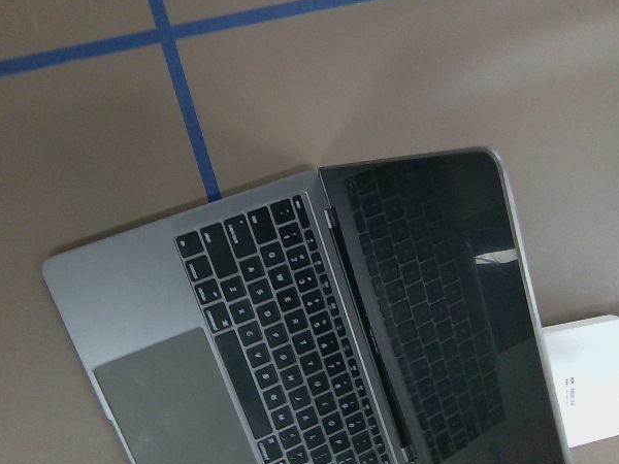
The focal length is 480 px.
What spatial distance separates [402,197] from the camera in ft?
0.847

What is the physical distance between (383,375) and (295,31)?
0.286 metres

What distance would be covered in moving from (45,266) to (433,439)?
0.307m

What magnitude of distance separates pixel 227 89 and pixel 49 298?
20.3 centimetres

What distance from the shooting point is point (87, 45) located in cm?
33.7

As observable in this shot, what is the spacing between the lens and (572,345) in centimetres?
43.9

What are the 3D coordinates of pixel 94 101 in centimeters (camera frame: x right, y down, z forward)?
(-15.3, -9.3, 34.2)

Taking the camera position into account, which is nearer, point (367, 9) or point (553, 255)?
point (367, 9)

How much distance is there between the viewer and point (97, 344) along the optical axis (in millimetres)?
355

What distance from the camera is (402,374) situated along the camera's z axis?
359mm

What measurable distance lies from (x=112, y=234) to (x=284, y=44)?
0.628 feet

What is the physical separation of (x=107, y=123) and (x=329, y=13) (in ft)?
0.607

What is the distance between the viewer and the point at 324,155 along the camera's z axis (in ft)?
1.251

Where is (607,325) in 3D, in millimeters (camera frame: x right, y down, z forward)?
(280, 88, 446)

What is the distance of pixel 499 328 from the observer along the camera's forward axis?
0.696 ft

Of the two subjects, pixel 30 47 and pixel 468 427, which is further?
pixel 30 47

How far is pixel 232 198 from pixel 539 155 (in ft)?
0.885

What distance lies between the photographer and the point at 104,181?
1.146 feet

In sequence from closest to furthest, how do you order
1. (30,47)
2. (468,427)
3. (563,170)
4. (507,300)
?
(507,300) < (468,427) < (30,47) < (563,170)

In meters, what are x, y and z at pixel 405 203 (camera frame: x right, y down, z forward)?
(0.052, -0.015, 0.258)

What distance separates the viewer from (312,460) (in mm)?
401

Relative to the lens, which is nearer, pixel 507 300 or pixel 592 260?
pixel 507 300

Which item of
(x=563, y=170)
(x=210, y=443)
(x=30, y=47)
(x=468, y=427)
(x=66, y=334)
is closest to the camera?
(x=468, y=427)
